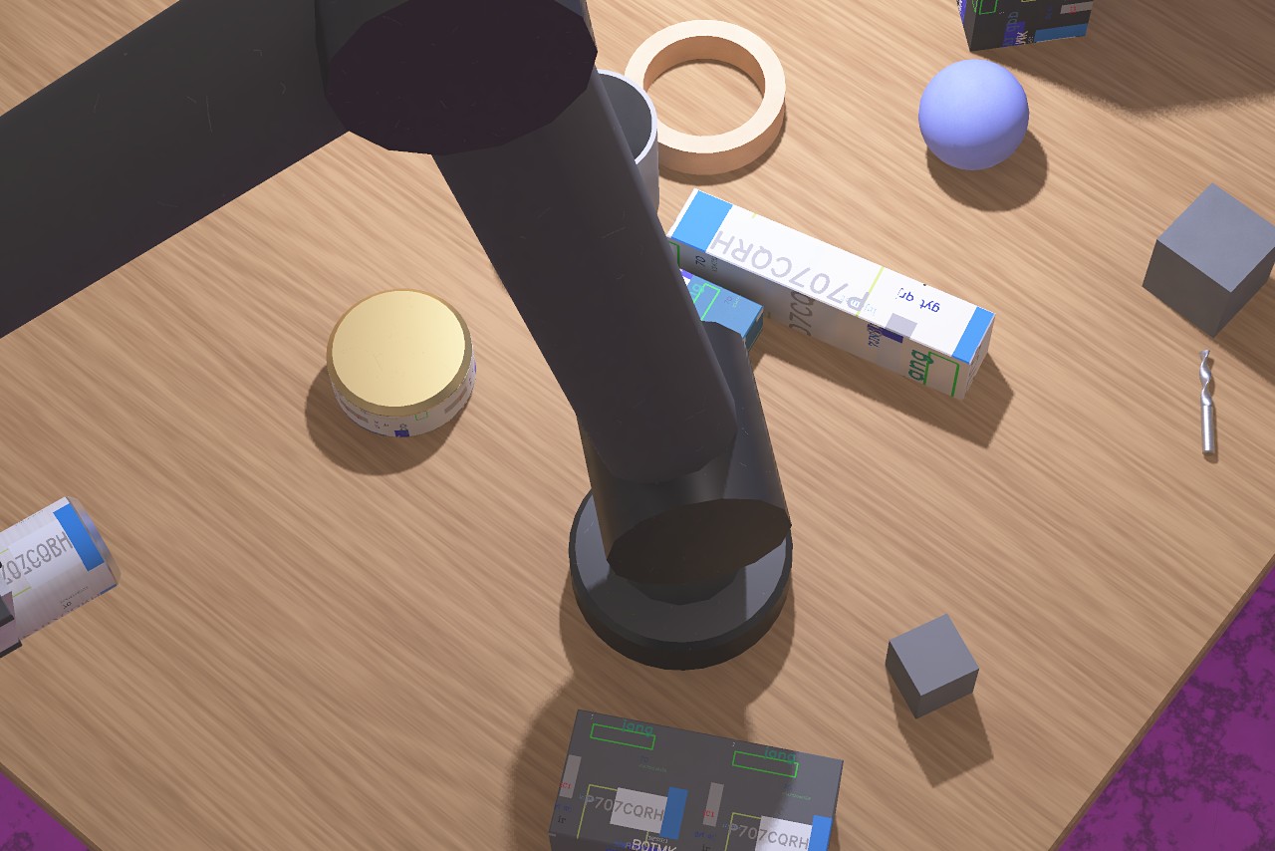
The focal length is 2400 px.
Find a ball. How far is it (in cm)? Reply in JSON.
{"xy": [973, 115], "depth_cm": 142.4}
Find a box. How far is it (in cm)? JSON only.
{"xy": [834, 294], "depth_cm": 138.6}
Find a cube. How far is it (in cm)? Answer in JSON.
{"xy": [931, 666], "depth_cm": 128.9}
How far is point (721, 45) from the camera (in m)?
1.506
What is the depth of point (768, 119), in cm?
147.0
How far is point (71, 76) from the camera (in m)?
0.891
